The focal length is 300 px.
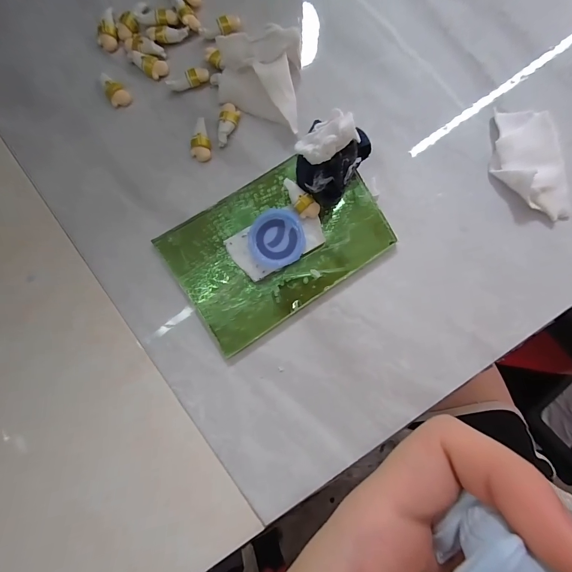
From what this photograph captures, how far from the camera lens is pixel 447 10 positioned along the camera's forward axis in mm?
154

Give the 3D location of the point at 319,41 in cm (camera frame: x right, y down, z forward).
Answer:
(1.7, -12.6, 15.7)

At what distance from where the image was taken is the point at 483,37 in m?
0.155

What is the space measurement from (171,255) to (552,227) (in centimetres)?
18.9

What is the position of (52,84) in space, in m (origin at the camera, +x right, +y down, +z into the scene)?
(-0.125, -0.108, 0.163)

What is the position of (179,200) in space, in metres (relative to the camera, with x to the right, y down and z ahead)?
(-0.055, -0.045, 0.157)

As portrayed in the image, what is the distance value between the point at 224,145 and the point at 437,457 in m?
0.159

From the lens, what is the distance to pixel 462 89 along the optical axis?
15.4 centimetres

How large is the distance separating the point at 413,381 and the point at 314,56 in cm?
17.2

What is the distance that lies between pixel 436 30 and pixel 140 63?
152mm

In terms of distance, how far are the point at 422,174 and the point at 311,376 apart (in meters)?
0.116

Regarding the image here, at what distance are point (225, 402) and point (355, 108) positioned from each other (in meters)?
0.164

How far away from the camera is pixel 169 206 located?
15.7 centimetres

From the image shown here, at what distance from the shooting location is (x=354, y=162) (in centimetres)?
13.1

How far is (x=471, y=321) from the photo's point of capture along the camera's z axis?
148mm

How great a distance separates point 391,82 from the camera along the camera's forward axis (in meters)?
0.156

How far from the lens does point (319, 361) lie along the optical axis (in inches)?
5.93

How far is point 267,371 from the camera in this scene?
0.150 m
